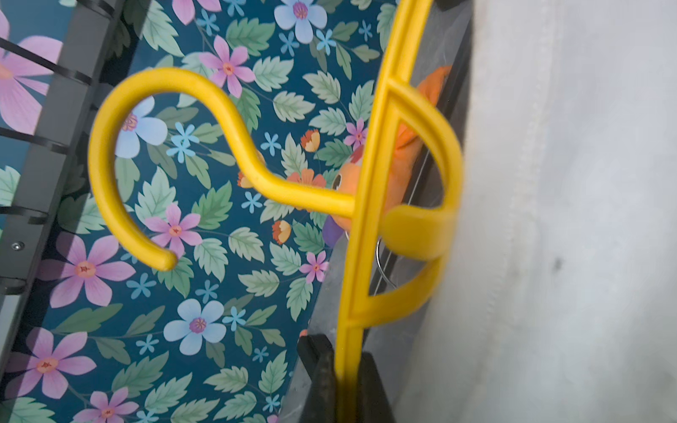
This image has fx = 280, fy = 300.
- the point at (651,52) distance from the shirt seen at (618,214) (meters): 0.034
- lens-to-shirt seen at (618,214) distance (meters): 0.066
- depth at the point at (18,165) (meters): 0.334
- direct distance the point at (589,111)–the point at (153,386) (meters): 0.579
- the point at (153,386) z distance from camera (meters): 0.447
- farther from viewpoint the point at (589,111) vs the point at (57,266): point at (57,266)
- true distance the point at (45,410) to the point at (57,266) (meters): 0.186
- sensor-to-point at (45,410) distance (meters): 0.393
